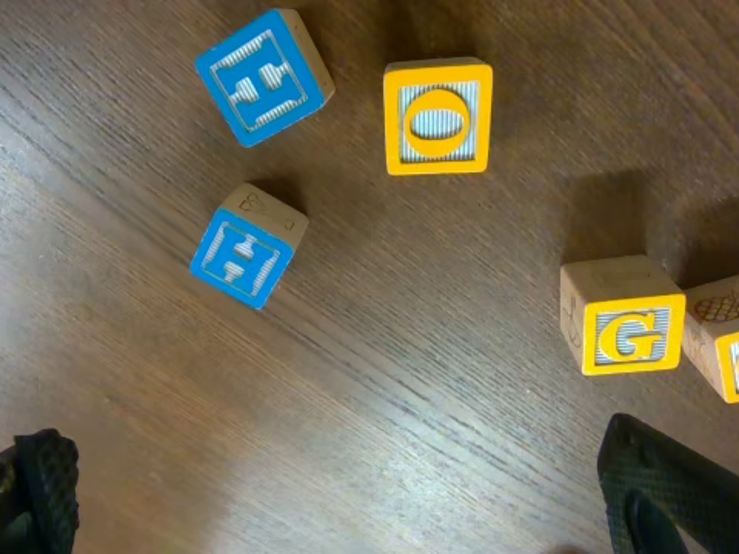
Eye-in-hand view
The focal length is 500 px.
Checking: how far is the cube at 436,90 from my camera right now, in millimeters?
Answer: Seen from the camera, the cube at 436,90 lies at a depth of 140 mm.
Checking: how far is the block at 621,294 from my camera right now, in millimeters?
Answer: Seen from the camera, the block at 621,294 lies at a depth of 164 mm.
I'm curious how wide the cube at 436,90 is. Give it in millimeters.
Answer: The cube at 436,90 is approximately 29 mm in width.
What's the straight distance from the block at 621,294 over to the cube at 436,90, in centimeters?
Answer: The distance from the block at 621,294 to the cube at 436,90 is 9.2 cm.
